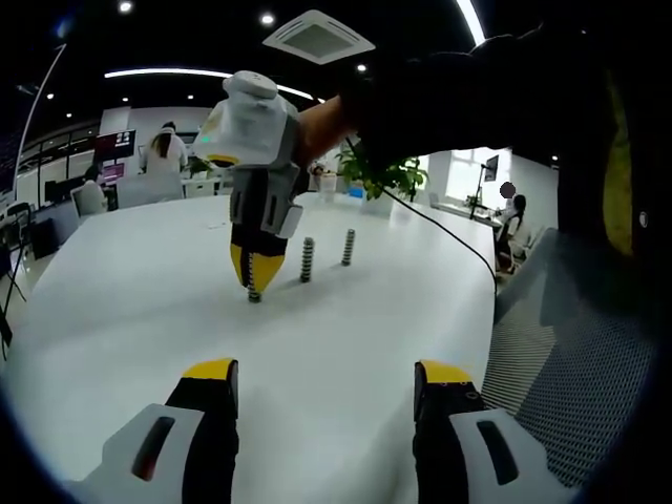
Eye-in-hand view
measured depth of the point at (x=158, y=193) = 91.5 centimetres
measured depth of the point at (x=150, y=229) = 42.5 centimetres
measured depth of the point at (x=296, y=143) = 16.7 centimetres
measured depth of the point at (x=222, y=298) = 23.2 centimetres
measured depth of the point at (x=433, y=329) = 22.7 centimetres
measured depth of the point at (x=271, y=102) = 12.2 centimetres
